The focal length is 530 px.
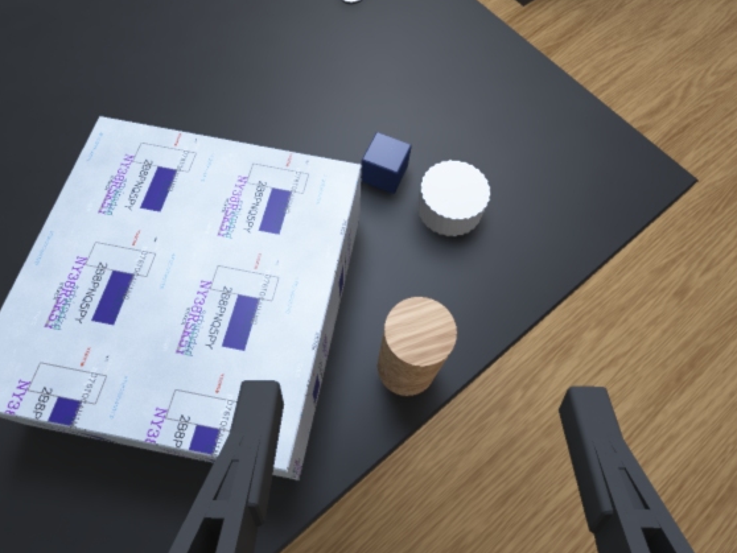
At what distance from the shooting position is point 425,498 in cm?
113.6

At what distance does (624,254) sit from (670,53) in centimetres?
78.4

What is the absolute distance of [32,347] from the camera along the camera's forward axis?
276 mm

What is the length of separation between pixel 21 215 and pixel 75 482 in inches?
7.61

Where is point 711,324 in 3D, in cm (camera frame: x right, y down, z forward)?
(86.0, 11.9, 132.4)

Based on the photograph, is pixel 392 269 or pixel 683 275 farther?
pixel 683 275

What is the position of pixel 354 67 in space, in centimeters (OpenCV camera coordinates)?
(-1.1, -17.7, 45.2)

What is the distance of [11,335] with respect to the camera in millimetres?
278

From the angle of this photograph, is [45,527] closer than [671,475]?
Yes

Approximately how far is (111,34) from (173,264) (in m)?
0.277

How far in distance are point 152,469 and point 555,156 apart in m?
0.363

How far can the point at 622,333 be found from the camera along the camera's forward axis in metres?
1.305

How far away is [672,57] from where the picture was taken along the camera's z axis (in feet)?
5.564

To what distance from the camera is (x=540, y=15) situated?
1751 mm

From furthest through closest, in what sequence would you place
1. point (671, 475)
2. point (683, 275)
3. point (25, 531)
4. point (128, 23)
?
point (683, 275), point (671, 475), point (128, 23), point (25, 531)

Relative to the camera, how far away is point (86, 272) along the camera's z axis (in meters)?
0.294

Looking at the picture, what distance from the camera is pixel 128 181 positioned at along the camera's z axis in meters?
0.319
